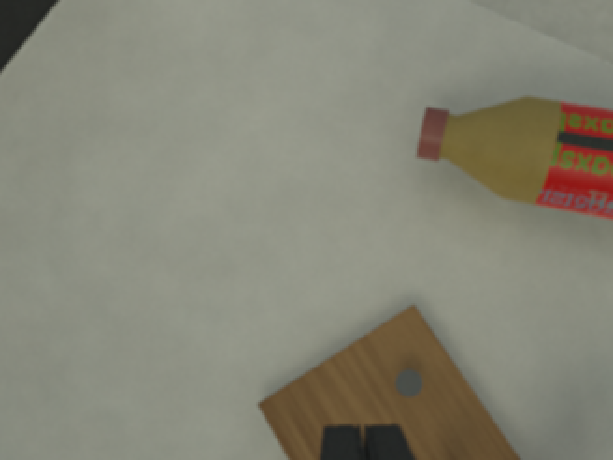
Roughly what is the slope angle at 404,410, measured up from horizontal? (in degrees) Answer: 0
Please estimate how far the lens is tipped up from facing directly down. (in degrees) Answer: 20
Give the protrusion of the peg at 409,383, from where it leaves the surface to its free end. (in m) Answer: 0.011
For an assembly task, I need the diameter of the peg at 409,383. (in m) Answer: 0.014
